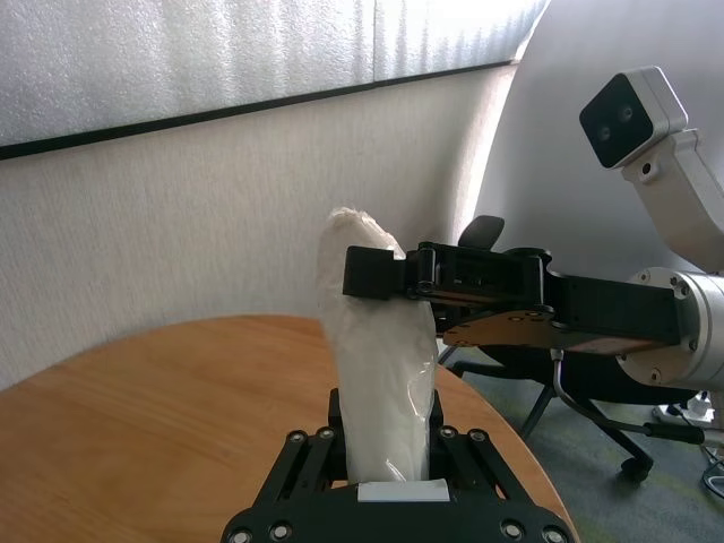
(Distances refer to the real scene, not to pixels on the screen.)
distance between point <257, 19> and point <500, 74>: 93 cm.
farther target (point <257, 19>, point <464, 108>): Point <464, 108>.
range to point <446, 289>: 15 cm.
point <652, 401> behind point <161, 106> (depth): 45 cm.
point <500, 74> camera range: 127 cm.
